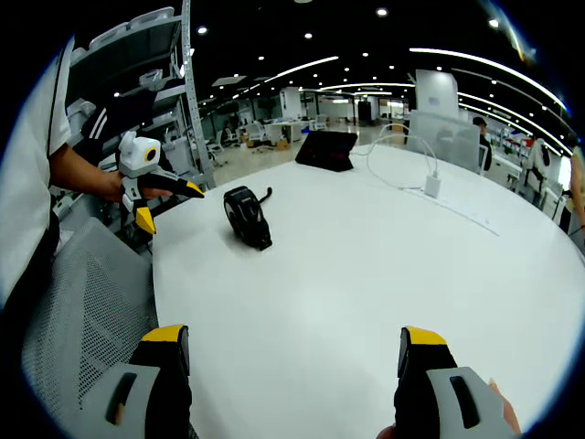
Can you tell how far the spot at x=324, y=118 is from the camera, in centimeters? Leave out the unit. 449.5
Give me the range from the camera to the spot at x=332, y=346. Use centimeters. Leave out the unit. 16.3
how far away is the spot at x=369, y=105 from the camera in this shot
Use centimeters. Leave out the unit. 465.8
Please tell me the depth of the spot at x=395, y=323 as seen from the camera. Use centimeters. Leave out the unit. 17.0
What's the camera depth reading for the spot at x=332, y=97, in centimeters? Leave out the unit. 490.8
